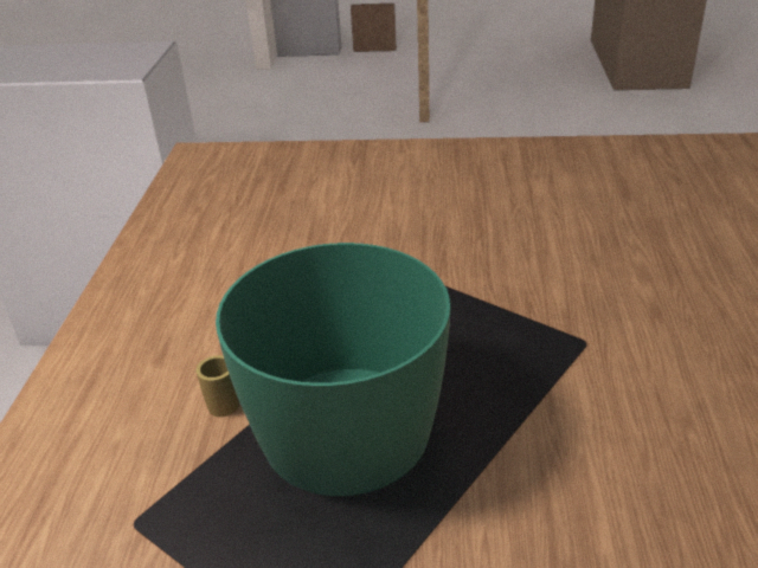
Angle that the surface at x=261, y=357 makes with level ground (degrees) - 81°
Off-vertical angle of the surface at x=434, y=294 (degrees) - 3°
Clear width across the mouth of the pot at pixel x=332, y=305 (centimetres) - 20 cm
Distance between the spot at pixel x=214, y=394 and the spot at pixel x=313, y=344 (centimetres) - 11 cm
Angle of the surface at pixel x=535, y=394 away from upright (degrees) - 89°
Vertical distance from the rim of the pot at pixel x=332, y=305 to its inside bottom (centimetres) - 15 cm
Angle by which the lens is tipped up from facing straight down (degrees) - 54°
